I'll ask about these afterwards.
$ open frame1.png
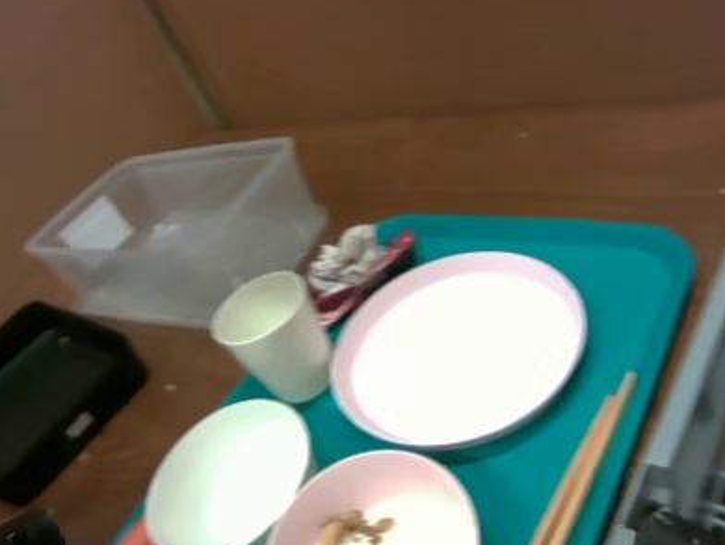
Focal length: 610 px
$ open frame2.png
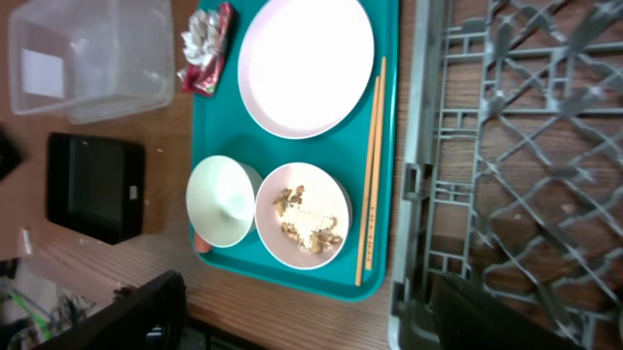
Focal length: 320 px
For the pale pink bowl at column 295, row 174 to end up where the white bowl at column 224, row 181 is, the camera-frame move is 10 cm left, 1 cm down and 7 cm forward.
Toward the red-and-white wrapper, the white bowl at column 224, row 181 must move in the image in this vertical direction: up.
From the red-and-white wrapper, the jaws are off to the right as seen in the photo.
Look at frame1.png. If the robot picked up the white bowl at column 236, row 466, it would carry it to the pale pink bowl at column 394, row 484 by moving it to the right in the frame.
